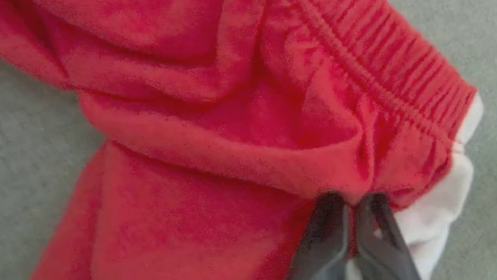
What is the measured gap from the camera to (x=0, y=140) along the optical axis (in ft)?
0.40

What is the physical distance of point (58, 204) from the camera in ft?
0.40

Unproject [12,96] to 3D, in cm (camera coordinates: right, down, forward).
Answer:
(-6.5, -1.2, 12.4)

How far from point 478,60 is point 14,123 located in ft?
0.71

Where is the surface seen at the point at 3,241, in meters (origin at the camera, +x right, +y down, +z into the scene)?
(-0.063, 0.027, 0.114)

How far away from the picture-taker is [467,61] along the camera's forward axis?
0.658ft

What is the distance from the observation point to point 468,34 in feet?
0.68

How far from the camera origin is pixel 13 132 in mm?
122

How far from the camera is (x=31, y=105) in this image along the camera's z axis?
0.12 meters

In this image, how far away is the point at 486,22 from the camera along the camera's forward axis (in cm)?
21.7

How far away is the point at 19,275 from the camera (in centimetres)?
11.3

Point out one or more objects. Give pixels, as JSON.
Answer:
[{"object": "garment", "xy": [189, 49]}]
